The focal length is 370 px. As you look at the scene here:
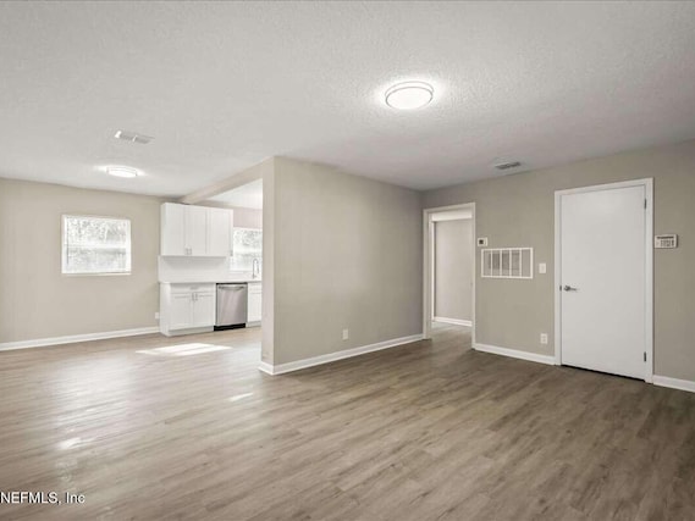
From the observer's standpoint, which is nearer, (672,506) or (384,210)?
(672,506)

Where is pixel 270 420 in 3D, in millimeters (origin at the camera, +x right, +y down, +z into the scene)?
(-609, 1264, 2911)

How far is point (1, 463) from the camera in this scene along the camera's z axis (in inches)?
88.8

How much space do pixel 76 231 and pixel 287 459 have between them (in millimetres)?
5583

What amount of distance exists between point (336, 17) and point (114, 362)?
4641 millimetres

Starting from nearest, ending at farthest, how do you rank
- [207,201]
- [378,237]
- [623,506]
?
[623,506] → [378,237] → [207,201]

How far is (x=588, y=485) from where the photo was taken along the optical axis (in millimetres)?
2111

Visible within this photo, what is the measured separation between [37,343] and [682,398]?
796 centimetres

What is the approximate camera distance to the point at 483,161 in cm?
439

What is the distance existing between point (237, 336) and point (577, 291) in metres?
5.05

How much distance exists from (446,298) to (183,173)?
5717 mm

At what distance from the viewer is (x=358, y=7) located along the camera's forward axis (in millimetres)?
1773

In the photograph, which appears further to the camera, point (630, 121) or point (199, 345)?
point (199, 345)

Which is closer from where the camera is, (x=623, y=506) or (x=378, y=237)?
(x=623, y=506)

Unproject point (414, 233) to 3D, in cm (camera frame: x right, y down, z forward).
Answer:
(110, -44, 608)

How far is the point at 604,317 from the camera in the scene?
167 inches

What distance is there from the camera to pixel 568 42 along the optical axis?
206cm

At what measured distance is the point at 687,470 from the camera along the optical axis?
2.26 meters

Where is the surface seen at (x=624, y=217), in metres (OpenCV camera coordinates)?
(3.01, -0.46, 4.08)

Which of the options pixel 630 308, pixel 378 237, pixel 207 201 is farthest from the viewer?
pixel 207 201

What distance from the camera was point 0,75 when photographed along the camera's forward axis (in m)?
2.32

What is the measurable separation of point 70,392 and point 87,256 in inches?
127

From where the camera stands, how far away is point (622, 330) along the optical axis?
4100 millimetres
